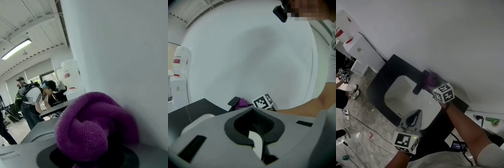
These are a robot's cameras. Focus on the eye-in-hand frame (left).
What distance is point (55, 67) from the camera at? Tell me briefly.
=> 3.80m from the camera.
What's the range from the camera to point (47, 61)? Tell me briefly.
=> Roughly 3.89m.
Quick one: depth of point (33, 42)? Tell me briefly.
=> Around 2.54m.
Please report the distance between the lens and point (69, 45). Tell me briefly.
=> 3.57m or so.
